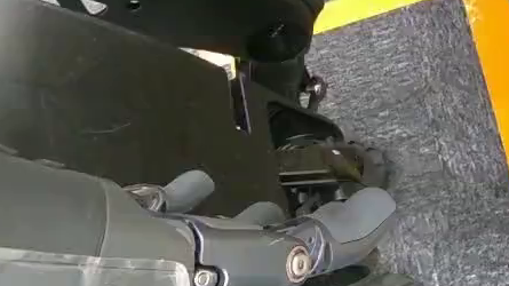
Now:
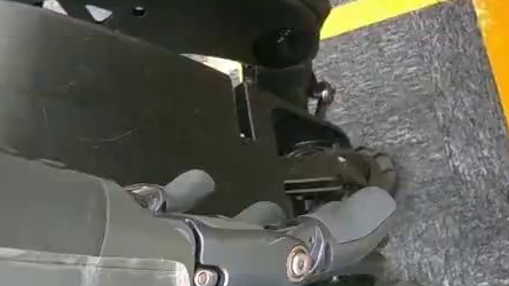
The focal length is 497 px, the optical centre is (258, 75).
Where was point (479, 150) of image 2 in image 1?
[468, 145]
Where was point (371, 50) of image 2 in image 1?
[362, 46]
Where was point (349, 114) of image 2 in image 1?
[340, 109]
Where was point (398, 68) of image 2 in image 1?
[389, 63]
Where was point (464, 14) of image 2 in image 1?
[454, 10]
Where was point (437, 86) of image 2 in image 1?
[427, 81]
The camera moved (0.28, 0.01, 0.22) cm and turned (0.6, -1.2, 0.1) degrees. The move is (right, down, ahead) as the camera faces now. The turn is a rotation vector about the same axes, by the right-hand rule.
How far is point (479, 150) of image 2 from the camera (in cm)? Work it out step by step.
Match in image 1: (468, 145)
Lens distortion: small
With the camera's turn undone = (468, 145) rotated by (-0.6, 1.2, -0.1) degrees = (481, 151)
Disparity in x = 481 - 479 = 2 px, too small to triangulate
Depth ≈ 66.6 cm
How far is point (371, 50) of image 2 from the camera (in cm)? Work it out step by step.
Match in image 1: (362, 46)
Lens distortion: small
With the camera's turn undone = (362, 46) rotated by (-0.6, 1.2, -0.1) degrees = (373, 51)
Disparity in x = 373 - 371 = 2 px, too small to triangulate
Depth ≈ 81.8 cm
